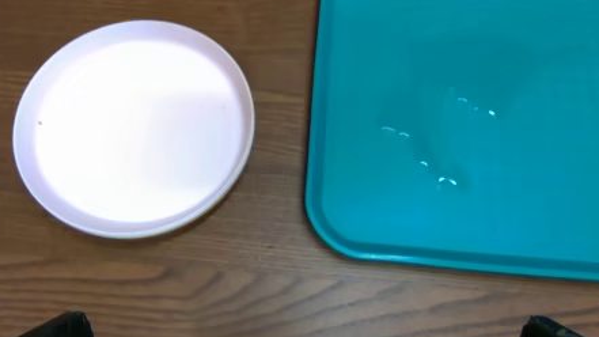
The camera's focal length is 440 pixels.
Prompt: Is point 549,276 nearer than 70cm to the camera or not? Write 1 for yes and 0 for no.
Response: 1

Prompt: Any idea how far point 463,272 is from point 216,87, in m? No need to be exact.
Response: 0.25m

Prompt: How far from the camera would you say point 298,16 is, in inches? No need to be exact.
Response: 17in

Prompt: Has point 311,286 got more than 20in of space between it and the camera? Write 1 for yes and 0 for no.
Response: 0

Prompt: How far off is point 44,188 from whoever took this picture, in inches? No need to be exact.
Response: 13in

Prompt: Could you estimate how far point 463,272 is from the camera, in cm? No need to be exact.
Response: 34cm

